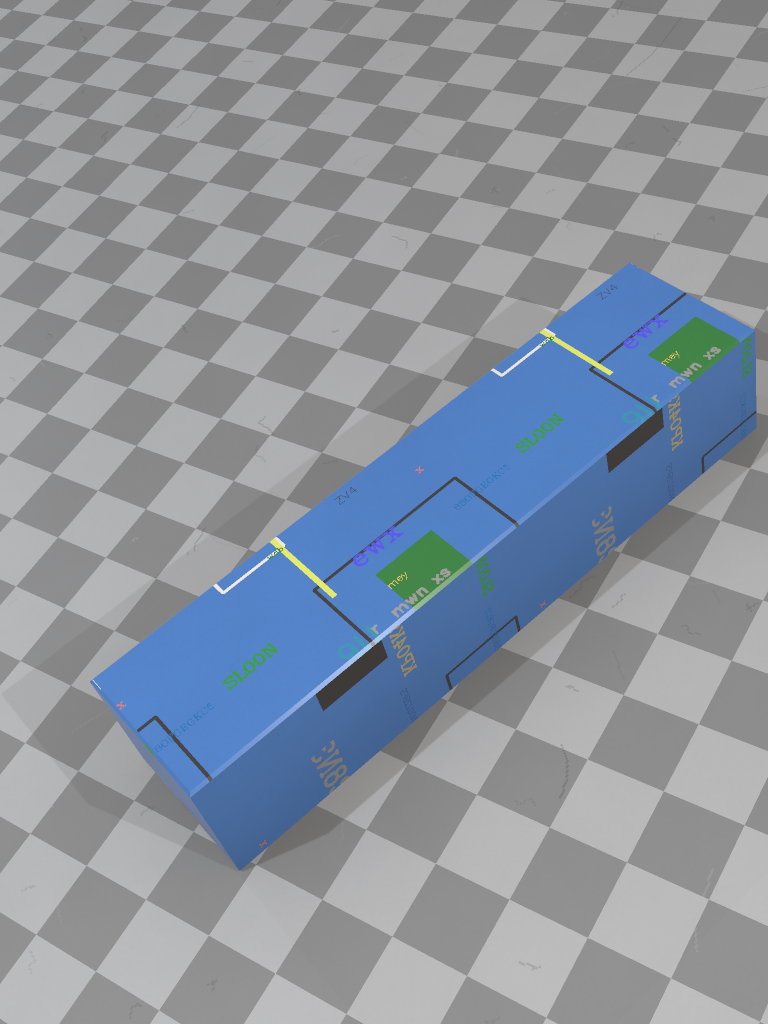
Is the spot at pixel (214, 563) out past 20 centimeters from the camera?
yes
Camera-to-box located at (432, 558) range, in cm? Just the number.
33.0
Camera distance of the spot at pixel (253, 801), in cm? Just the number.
32.0
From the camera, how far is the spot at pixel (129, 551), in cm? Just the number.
40.7
